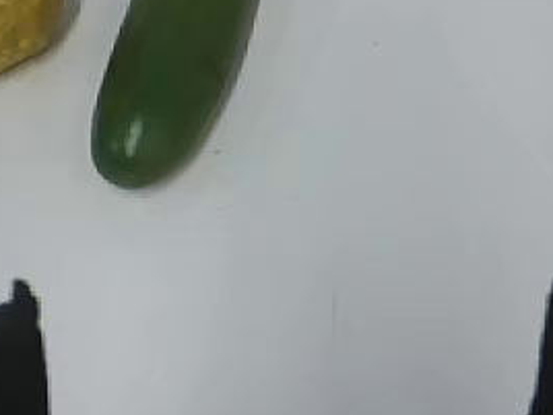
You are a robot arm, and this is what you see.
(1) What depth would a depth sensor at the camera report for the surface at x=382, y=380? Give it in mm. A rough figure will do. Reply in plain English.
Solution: That's 361 millimetres.
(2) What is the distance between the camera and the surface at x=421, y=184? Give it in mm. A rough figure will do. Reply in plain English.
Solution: Around 405 millimetres.
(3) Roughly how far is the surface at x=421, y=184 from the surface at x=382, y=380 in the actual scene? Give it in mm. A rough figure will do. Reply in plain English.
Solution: Best guess: 85 millimetres.
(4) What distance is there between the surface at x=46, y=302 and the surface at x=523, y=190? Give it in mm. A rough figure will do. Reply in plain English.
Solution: About 189 millimetres.
